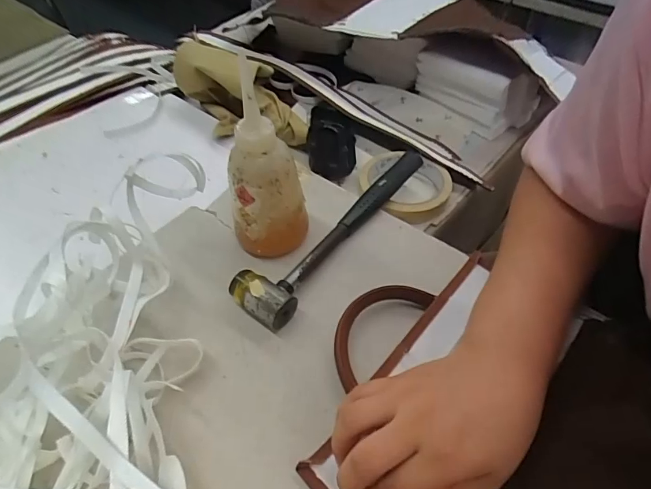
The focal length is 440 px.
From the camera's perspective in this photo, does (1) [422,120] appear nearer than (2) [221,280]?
No

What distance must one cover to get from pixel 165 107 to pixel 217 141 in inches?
3.60

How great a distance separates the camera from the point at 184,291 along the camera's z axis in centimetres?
38.0

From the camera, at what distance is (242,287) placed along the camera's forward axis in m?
0.356

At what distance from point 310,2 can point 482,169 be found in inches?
13.06

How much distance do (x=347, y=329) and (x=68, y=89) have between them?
1.563ft

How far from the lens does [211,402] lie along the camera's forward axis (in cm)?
31.7

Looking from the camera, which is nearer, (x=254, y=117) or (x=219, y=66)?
(x=254, y=117)

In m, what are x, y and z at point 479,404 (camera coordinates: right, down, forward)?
(0.088, 0.092, 0.251)

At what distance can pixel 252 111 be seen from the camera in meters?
0.313

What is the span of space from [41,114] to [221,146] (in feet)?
0.761

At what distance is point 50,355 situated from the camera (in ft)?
0.918

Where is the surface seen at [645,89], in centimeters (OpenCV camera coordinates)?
(14.3, -6.9, 19.6)

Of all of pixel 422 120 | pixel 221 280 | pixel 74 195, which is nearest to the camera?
pixel 221 280

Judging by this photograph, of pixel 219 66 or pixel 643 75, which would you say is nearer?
pixel 643 75

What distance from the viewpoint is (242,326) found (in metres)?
0.356

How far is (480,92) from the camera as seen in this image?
19.84 inches

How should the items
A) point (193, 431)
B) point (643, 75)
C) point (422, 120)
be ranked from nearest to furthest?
point (643, 75)
point (193, 431)
point (422, 120)

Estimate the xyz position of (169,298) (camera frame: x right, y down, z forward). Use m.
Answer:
(-0.132, 0.046, 0.373)

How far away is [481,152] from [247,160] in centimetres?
31.2

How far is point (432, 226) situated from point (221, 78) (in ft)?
0.939

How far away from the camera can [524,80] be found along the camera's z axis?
49.6 cm

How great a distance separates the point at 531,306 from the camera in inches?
11.46
